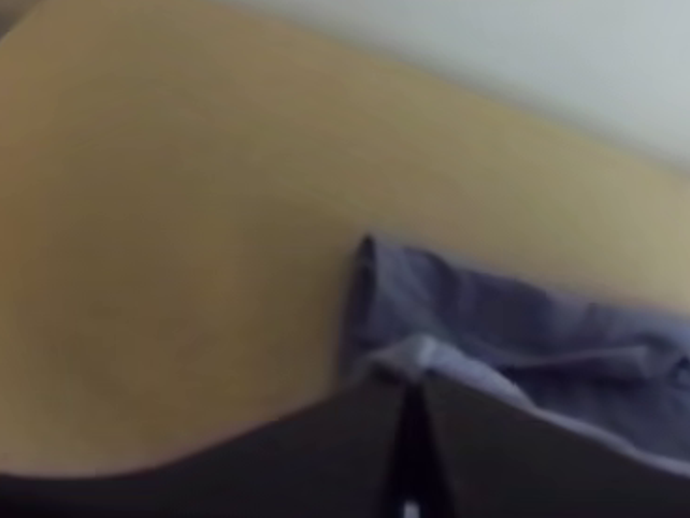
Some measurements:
The spot at pixel (425, 14) has a depth from the camera of 64.0cm.
From the lens, the spot at pixel (320, 4) is about 64.8cm away.
The distance between the lens and the spot at pixel (234, 73) is 47.1cm.
The spot at pixel (180, 85) has a depth from the camera of 44.4cm.
